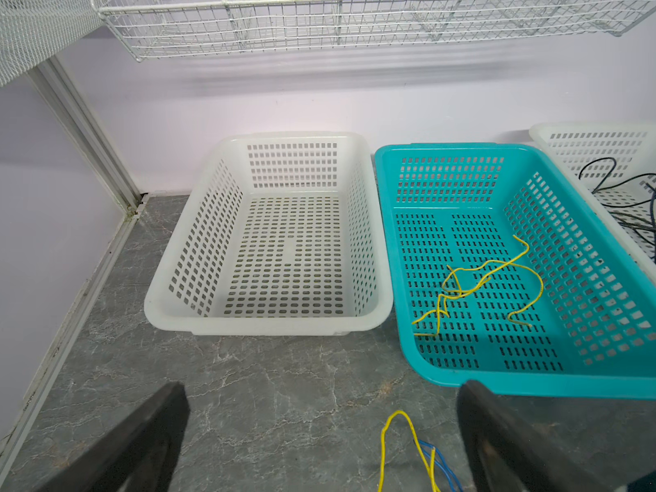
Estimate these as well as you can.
- Before grasping the white basket @ (x=274, y=251), does the gripper need to go left?
- Yes.
- What is the depth gap between the gripper fingertips and the white basket @ (x=274, y=251), along the approach direction only, in mm?
- 341 mm forward.
- The teal basket @ (x=605, y=342) right of the gripper?
- Yes.
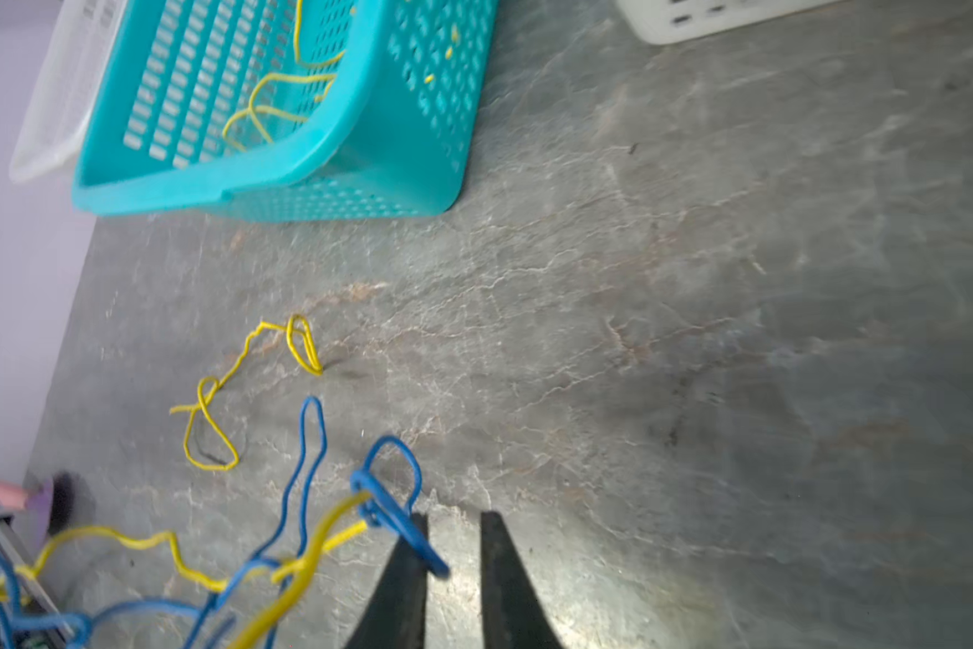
- Before grasping the white basket @ (x=660, y=24), does the gripper need to go left?
- No.
- What is the depth gap between the gripper fingertips and the white basket @ (x=660, y=24), along the approach direction only, in mm?
- 117 mm forward.
- The teal basket @ (x=375, y=153) right of the gripper?
- No.
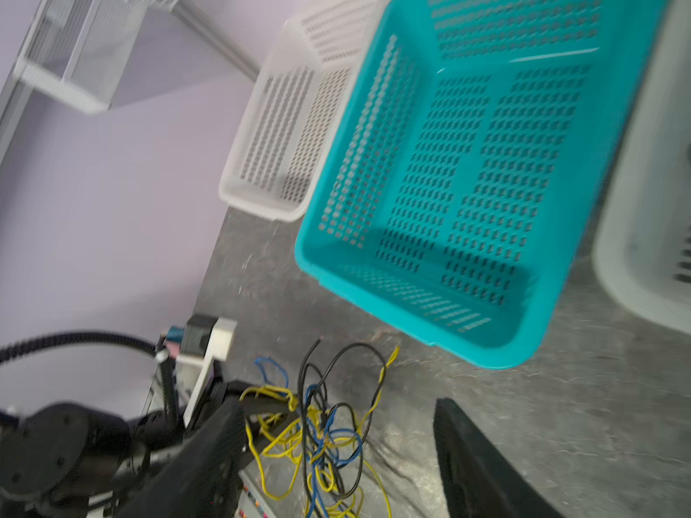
- Before grasping the teal basket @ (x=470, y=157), does the gripper need to go left?
- No.
- What is the depth gap between the gripper fingertips and the teal basket, along the approach direction only, in mm?
- 300 mm forward.
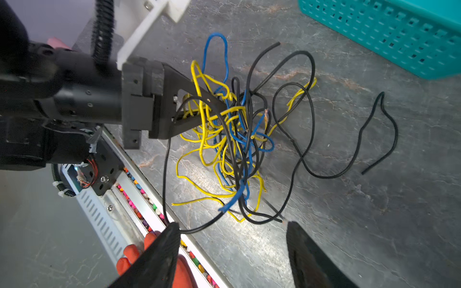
- Before grasping the teal basket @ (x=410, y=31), does the gripper need to go left?
- No.
- What is the depth gap between the gripper fingertips and the teal basket, along the approach direction only, in mm?
- 108 mm forward.
